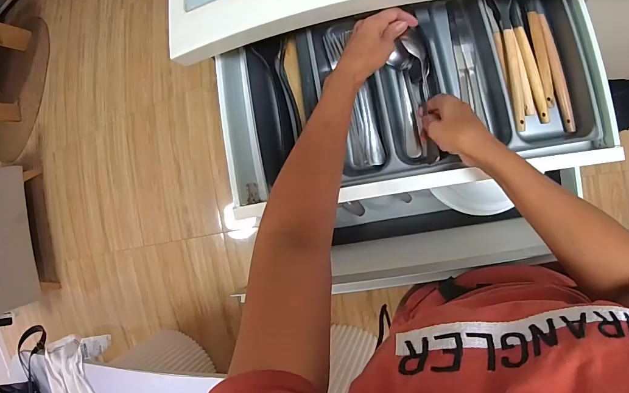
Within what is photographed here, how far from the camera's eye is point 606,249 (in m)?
0.255

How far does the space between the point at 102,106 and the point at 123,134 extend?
0.778 ft

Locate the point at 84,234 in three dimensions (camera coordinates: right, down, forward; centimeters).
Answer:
(-122.5, 17.3, 170.0)

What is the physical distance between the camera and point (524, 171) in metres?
0.326

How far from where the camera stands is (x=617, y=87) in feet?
3.094

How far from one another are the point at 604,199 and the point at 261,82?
1197 millimetres

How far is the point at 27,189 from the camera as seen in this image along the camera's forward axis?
1.706 metres

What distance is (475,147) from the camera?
357 millimetres

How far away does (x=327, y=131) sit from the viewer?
39.7cm

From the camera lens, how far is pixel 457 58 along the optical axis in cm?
50.4

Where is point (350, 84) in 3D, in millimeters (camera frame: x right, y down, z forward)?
(39, -131, 421)

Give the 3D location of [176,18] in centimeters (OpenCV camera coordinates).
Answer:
(-20.2, -25.2, 46.2)

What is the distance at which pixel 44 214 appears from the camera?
1801mm

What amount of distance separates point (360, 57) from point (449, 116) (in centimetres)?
12.8

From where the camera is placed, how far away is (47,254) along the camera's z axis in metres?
1.816
